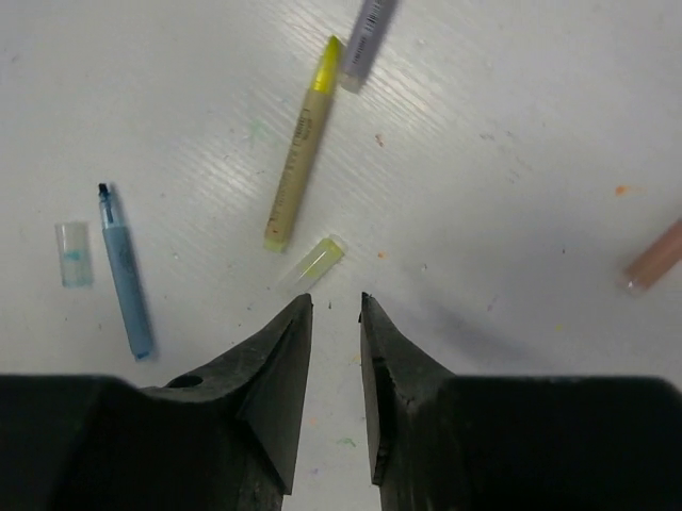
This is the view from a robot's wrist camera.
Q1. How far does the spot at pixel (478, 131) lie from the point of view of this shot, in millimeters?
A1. 188 millimeters

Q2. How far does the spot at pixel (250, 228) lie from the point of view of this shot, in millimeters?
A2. 224 millimeters

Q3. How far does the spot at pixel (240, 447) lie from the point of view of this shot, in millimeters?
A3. 64 millimeters

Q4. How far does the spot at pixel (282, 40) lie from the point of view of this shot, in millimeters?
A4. 201 millimeters

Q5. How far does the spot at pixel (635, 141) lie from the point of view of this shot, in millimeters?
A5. 173 millimeters

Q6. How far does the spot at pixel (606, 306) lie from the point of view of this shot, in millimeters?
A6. 188 millimeters

